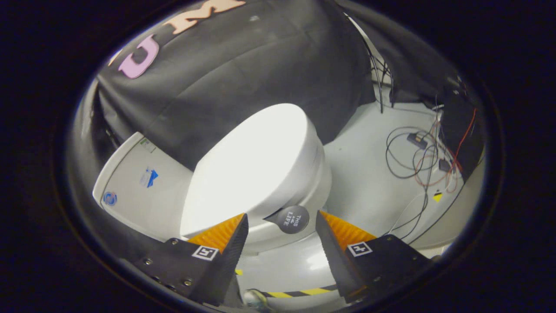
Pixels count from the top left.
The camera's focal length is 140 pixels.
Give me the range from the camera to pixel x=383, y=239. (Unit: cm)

~6.7 centimetres.

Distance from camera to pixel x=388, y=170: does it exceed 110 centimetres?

No.

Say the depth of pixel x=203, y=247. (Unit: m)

~0.067 metres.

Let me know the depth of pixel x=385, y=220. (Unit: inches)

~14.1 inches.

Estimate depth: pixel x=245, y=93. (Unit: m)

~0.523 metres.

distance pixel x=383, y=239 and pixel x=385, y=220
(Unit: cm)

~44.4 centimetres.

